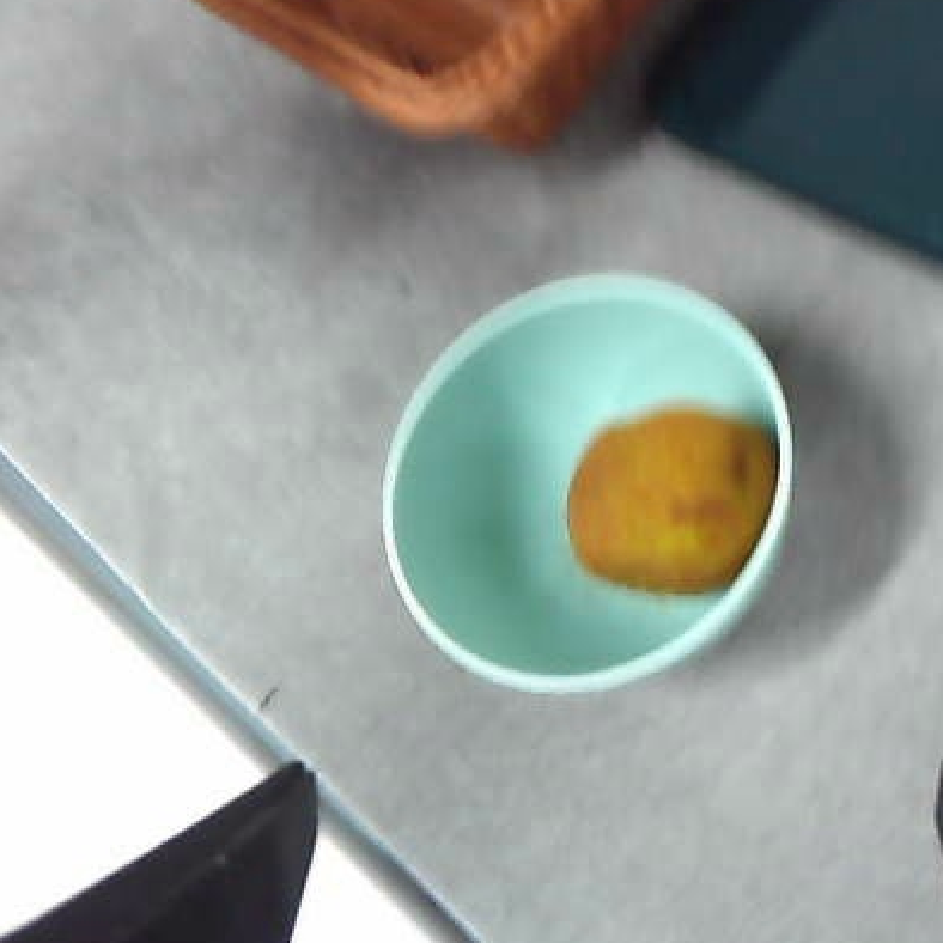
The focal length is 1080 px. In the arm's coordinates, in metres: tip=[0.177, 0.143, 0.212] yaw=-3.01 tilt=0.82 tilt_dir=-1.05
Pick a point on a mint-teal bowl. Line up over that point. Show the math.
Mint-teal bowl: pixel (573, 357)
Spot straight below the gripper: (893, 886)
Offset right in the picture ≈ -0.076 m
Offset up in the picture ≈ 0.151 m
Picture right, in the arm's axes = (cos(yaw), sin(yaw)) = (cos(-3.01), sin(-3.01)) = (-0.991, -0.131)
Picture up, in the arm's axes = (-sin(yaw), cos(yaw)) = (0.131, -0.991)
Move = offset right × picture right + offset up × picture up = -0.076 × (-0.991, -0.131) + 0.151 × (0.131, -0.991) = (0.095, -0.140) m
Goal = tip + move = (0.177, 0.143) + (0.095, -0.140) = (0.272, 0.003) m
Length of the move = √(0.095² + (-0.140)²) = 0.169 m
Lined up before the move (within 0.02 m)? 0.169 ≥ 0.02, so no
